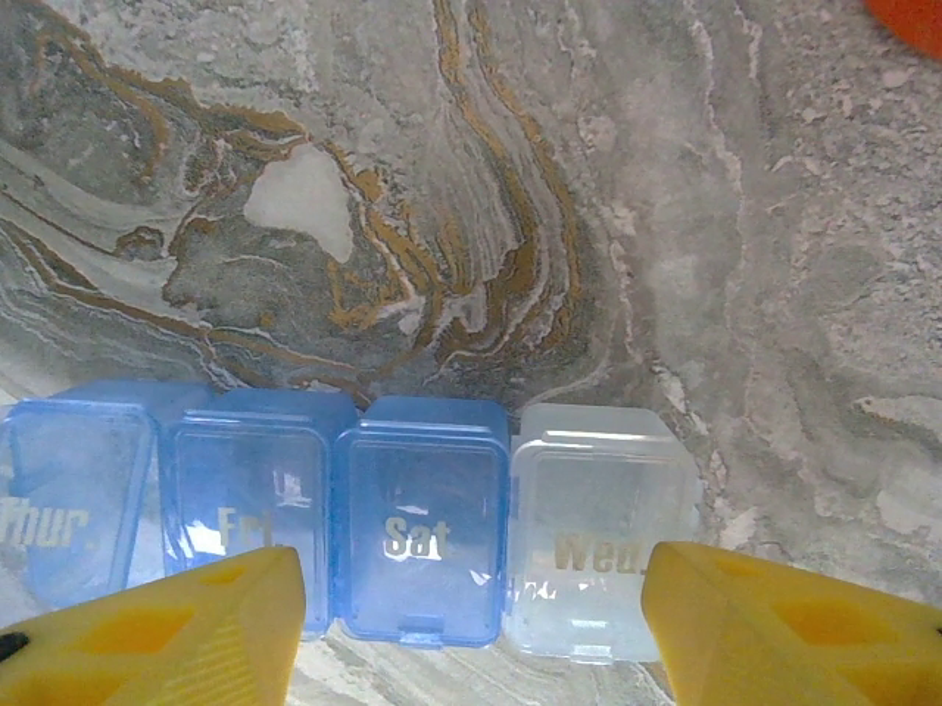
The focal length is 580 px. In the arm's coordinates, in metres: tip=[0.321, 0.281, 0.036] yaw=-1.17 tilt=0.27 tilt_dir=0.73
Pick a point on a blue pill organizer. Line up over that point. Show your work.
Blue pill organizer: at (346, 521)
Going straight down, the gripper lands at: (479, 569)
Error right in the image: about -0.021 m
Error up in the image: about 0.009 m
Image right, in the arm's axes = (cos(yaw), sin(yaw)) = (cos(-1.17), sin(-1.17)) = (0.390, -0.921)
Image up, in the arm's axes = (-sin(yaw), cos(yaw)) = (0.921, 0.390)
Move = error right * image right + error up * image up = -0.021 * (0.390, -0.921) + 0.009 * (0.921, 0.390) = (0.000, 0.023) m
New position = tip + move = (0.321, 0.281) + (0.000, 0.023) = (0.321, 0.304) m
Distance to move = sqrt(0.000^2 + 0.023^2) = 0.023 m
Lined up before moving (within 0.02 m)? 0.023 >= 0.02, so no
